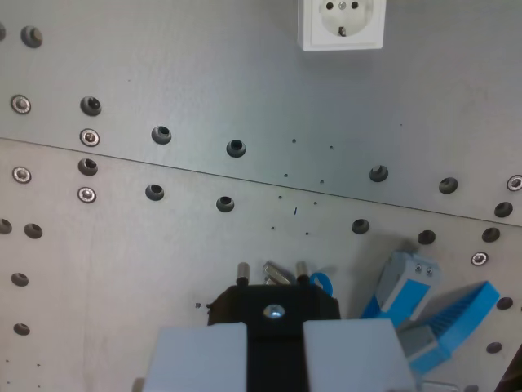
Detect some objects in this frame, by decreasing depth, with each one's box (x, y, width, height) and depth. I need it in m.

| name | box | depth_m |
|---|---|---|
| blue ring | [310, 272, 23, 24] | 0.520 |
| white power socket | [298, 0, 88, 51] | 0.369 |

